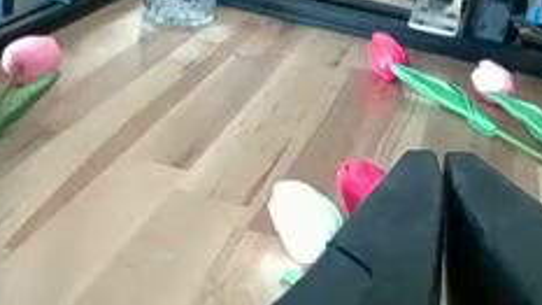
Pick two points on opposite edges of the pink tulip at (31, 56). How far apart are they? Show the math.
Physical size ≈ 4.0 cm
Endpoints: (3, 71), (57, 44)
Size in the image = √((57 - 3)² + (71 - 44)²) = 60 px
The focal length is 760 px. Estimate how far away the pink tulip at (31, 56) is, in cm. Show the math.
Distance = focal length × physical size / size in the image = 760 × 4.0 / 60 = 50.7 cm
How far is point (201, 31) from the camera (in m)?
0.70
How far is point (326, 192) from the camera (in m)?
0.47
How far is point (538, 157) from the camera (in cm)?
57.8
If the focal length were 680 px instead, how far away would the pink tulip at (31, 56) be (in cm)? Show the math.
Distance = focal length × physical size / size in the image = 680 × 4.0 / 60 = 45.3 cm
